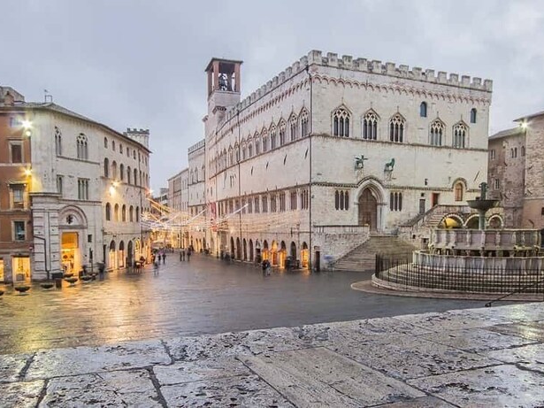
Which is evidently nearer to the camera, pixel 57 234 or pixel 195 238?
pixel 57 234

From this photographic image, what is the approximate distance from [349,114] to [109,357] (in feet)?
118

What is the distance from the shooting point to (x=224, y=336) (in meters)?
4.87

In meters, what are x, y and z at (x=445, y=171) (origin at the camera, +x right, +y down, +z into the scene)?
(16.94, -3.22, 41.62)

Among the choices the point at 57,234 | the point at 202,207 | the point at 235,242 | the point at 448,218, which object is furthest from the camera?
the point at 202,207

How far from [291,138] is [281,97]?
4409 mm

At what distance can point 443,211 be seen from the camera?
126 ft

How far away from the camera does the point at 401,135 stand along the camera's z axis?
132 ft

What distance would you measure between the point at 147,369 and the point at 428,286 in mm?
18627

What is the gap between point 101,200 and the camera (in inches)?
1438

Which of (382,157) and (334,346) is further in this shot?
(382,157)

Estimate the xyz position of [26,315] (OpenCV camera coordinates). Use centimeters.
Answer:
(-1050, 474, 1777)

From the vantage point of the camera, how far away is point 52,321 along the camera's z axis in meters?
16.0

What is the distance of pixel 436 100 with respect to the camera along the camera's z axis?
41164 millimetres

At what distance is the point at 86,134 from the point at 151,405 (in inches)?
1434

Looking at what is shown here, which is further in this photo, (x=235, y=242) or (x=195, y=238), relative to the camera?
(x=195, y=238)

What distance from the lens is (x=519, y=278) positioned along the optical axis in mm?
19116

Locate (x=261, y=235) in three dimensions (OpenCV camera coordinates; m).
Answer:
(-1.17, 3.37, 44.86)

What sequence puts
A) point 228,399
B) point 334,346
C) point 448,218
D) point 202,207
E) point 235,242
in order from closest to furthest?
point 228,399 → point 334,346 → point 448,218 → point 235,242 → point 202,207

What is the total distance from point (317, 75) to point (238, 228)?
21.5m

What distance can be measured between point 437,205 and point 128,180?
3033cm

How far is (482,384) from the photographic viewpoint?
11.5 feet

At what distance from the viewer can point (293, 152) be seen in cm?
3942
